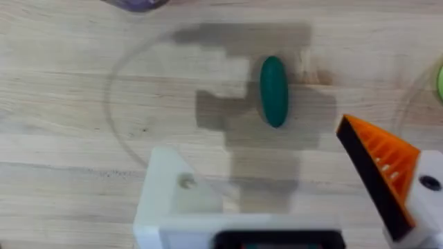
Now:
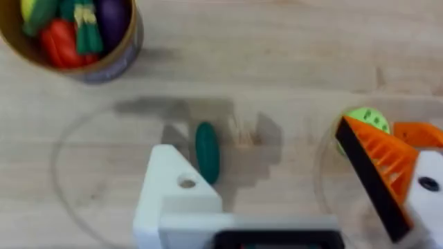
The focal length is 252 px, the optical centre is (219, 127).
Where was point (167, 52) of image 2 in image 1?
out of view
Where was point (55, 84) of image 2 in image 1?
[103, 15]
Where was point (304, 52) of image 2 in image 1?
out of view
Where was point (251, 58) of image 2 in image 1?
out of view
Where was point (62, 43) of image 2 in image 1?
out of view
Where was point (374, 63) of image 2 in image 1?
out of view
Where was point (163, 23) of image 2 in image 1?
out of view
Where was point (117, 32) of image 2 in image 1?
out of view
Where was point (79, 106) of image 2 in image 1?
[128, 39]
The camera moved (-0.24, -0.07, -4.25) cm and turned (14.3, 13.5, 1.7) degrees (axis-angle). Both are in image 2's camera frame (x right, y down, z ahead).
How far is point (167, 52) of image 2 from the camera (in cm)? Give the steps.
Same point in image 1: out of view, so can't triangulate
Depth by eye ≈ 39.6 cm
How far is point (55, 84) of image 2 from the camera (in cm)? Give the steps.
Same point in image 1: (103, 15)
Lens distortion: small
Without the rotation = (103, 15) rotated by (-14.3, -13.5, -1.7) degrees = (31, 78)
Disparity in x = 31 − 55 = -24 px
Pixels from centre = 31 − 219 = -188 px
Depth = (focal length × move right − pixels from centre × move ahead) ÷ disparity = (252 × (-0.24) − (-188) × (-4.25)) ÷ (-24) = (-60.48 − 799) ÷ (-24) = -859.48 ÷ (-24) = 35.8 cm
